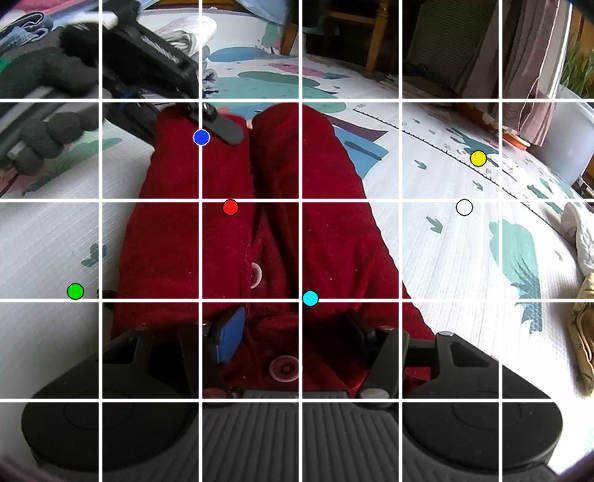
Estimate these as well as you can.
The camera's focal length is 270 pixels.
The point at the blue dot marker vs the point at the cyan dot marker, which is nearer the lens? point at the cyan dot marker
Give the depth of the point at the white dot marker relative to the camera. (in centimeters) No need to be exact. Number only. 30
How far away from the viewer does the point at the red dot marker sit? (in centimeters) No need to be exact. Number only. 14
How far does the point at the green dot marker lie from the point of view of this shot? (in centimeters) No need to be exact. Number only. 15
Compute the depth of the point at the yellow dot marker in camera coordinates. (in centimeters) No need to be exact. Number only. 46
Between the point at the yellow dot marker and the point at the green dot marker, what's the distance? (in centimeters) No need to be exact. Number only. 66
